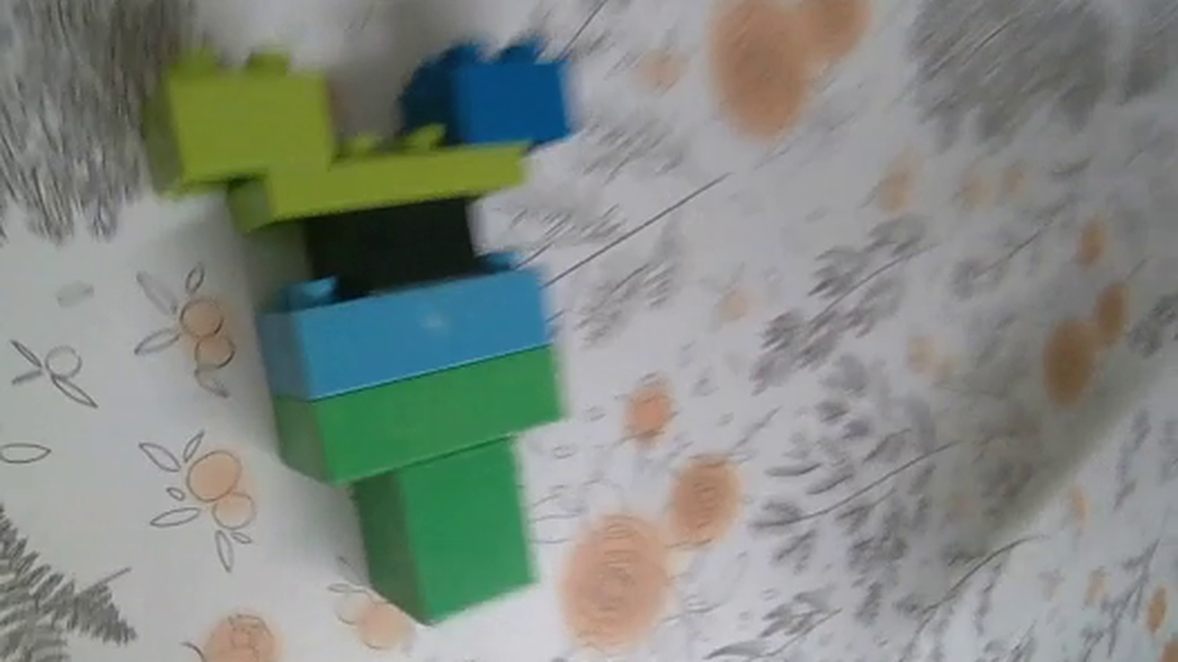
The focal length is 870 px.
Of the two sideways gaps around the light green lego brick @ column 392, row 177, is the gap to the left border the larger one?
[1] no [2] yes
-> [1]
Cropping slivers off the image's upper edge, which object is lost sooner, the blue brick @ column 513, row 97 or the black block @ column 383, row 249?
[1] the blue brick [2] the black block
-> [1]
